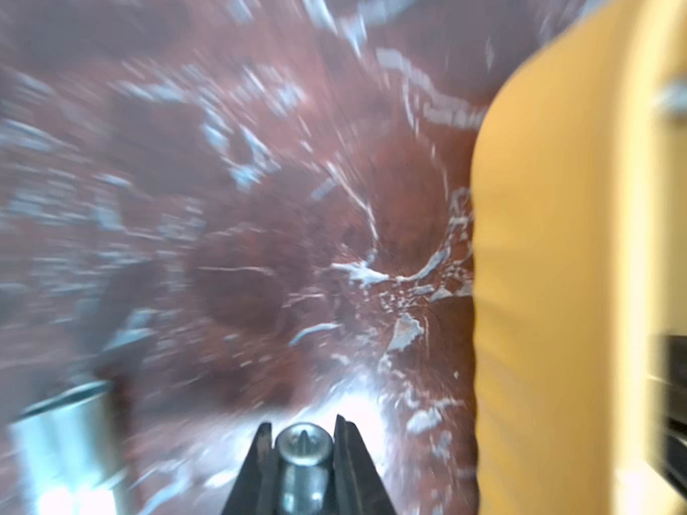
[request] Depth to the small socket at (302, 448), please.
[reply] I'd estimate 8.7 cm.
[request] Guess how far the larger socket at (67, 455) is from the lens.
[reply] About 9.2 cm.
[request] Which one is deeper in the image, pixel (581, 462) or pixel (261, 94)?
[reply] That would be pixel (261, 94).
[request] From the camera, how far is pixel (127, 107)?
[reply] Close to 9.7 cm.
[request] I'm trying to figure out if pixel (535, 472) or pixel (390, 380) is closer to the camera. Which?
[reply] Pixel (535, 472), I think.
[request] So how far away from us is pixel (229, 356) in this picture?
[reply] I'd say 11.2 cm.
